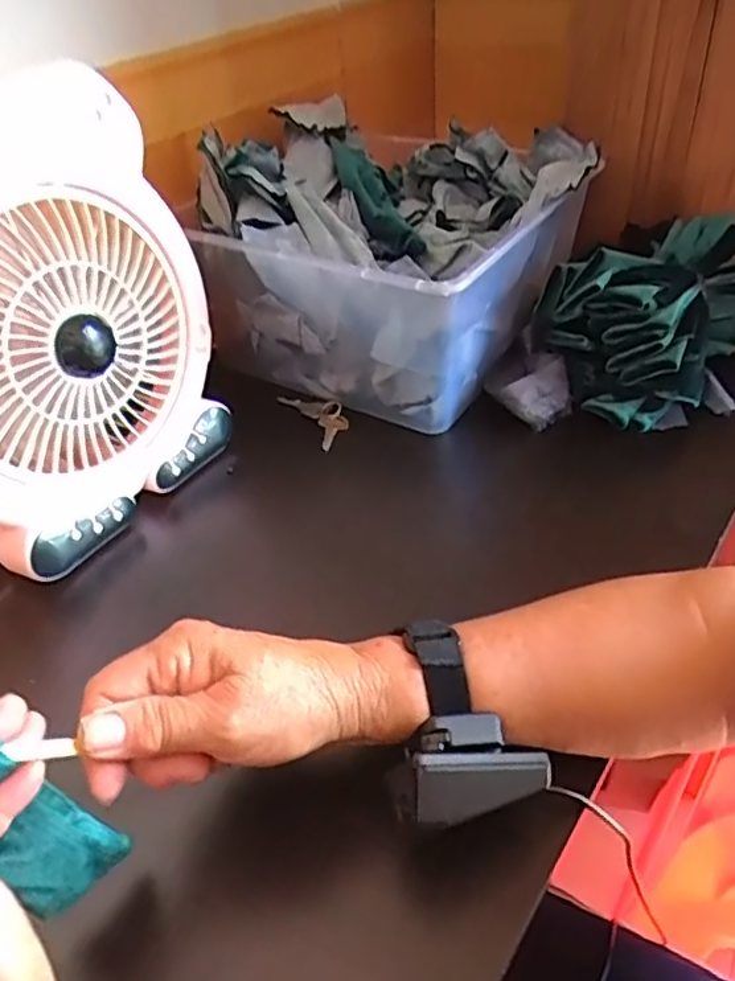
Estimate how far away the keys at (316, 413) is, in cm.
62.8
